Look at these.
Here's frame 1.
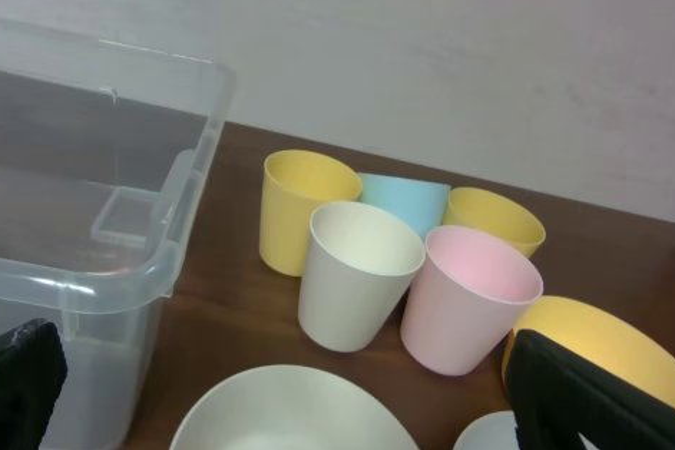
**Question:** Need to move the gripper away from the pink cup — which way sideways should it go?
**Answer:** left

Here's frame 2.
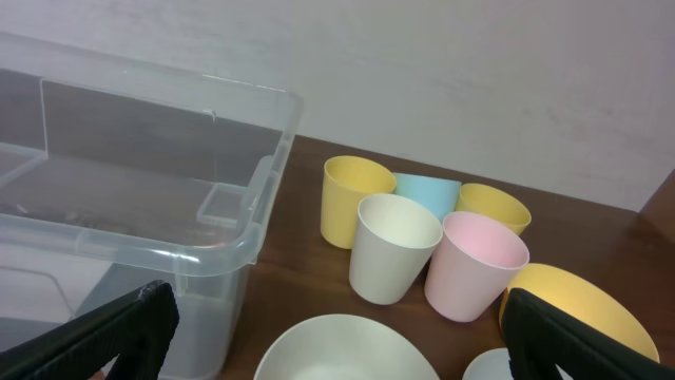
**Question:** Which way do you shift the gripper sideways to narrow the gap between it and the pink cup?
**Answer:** right

